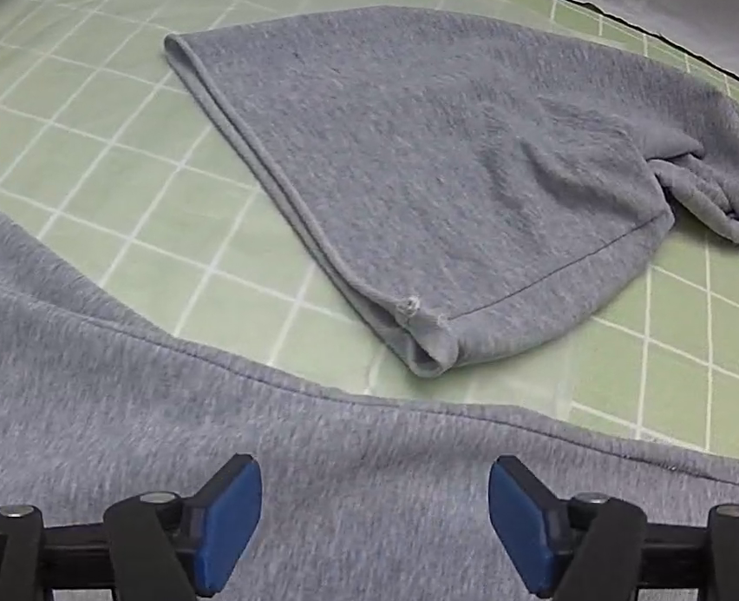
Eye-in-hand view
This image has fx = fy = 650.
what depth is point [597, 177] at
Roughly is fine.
about 0.30 meters
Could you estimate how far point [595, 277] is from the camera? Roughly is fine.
about 0.28 meters
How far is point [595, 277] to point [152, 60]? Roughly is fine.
about 0.25 meters
